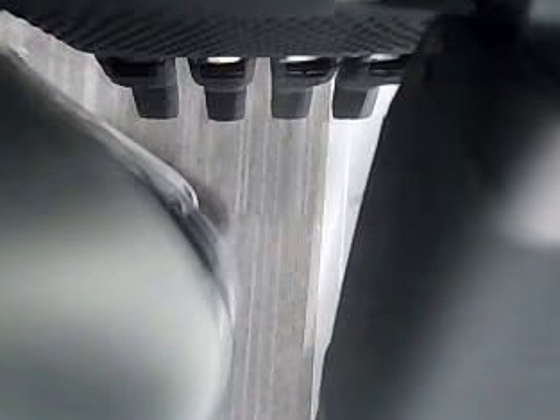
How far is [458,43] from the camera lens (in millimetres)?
54

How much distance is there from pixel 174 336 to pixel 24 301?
0.152 feet

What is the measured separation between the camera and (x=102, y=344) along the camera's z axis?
0.318 feet

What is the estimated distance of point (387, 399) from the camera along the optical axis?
61 millimetres

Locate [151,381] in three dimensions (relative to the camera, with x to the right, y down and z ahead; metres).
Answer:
(-0.027, 0.036, 0.110)

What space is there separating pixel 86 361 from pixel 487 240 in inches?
2.87

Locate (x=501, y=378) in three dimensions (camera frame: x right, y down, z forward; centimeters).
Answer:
(2.2, 1.7, 5.4)

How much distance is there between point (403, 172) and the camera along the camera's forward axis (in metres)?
0.06

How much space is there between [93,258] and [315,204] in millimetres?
554

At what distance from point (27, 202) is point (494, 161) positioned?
70mm

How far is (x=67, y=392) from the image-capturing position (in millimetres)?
89

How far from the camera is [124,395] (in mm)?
102

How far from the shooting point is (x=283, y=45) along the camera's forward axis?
7.5 centimetres

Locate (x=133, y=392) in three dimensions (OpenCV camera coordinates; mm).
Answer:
(-29, 37, 105)

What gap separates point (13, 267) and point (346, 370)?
51 millimetres

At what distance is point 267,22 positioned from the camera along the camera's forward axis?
6.8 centimetres

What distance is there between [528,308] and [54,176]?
7.9cm

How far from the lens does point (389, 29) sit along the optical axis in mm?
67
